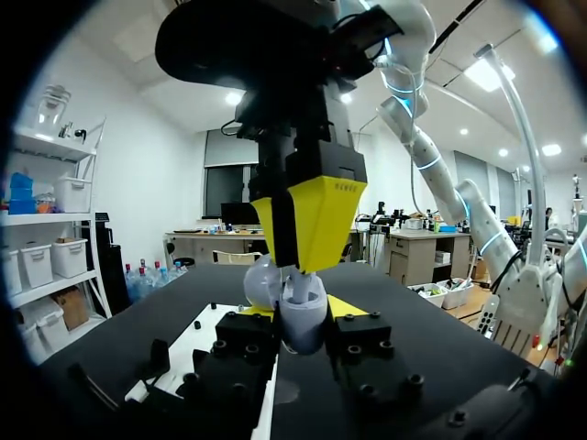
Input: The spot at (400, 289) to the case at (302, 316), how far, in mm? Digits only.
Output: 458
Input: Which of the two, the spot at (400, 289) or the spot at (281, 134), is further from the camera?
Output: spot at (400, 289)
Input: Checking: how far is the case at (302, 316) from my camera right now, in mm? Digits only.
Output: 81
